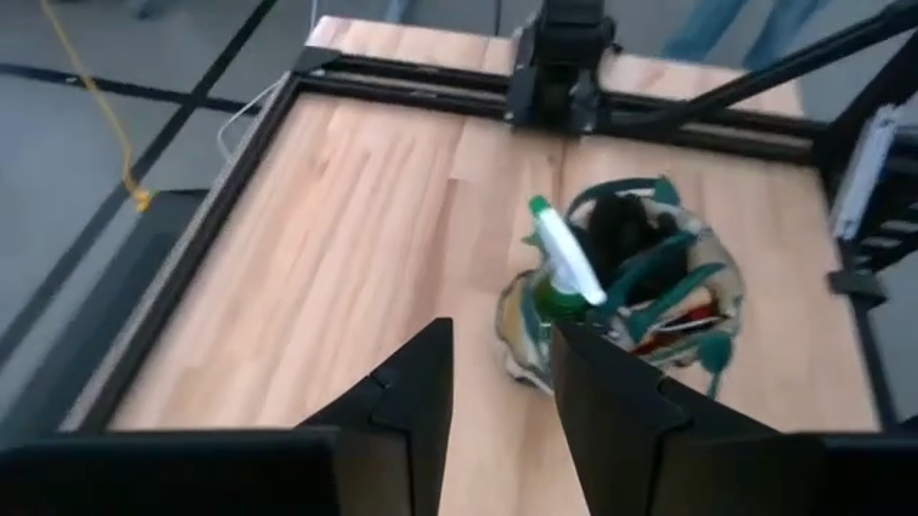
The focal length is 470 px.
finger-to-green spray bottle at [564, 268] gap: 9.4 inches.
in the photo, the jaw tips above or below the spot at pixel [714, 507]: Above.
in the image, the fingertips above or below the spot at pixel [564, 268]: Below.
